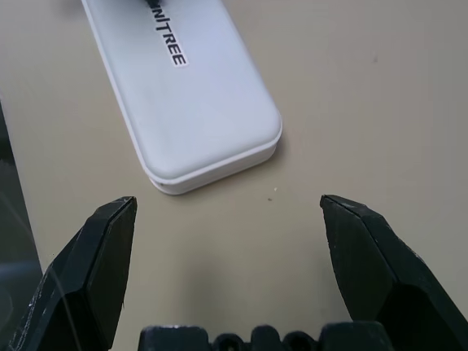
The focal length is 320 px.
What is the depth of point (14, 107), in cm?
22.3
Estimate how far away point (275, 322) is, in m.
0.182
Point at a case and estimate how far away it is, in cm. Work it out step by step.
Location: (193, 99)
Opposite edges: (117, 99), (246, 51)
Size in the image = √((246 − 117)² + (99 − 51)²) = 138 px
Real size ≈ 8.8 cm
Distance = focal length × real size ÷ size in the image = 320 × 8.8 ÷ 138 = 20.4 cm
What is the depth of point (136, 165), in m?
0.209
